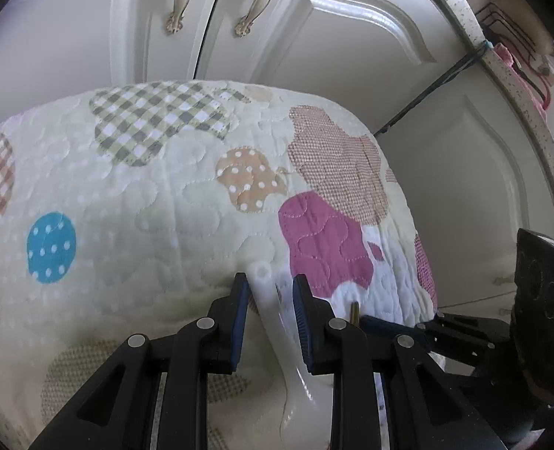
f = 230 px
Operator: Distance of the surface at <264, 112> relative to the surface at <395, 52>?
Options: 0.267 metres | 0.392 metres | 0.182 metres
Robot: 0.267 metres
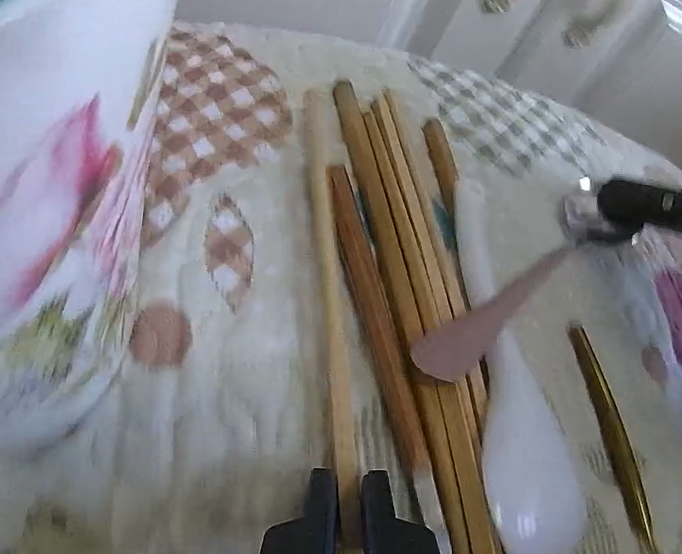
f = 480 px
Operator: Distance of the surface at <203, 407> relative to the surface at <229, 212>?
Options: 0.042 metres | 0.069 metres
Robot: 0.069 metres
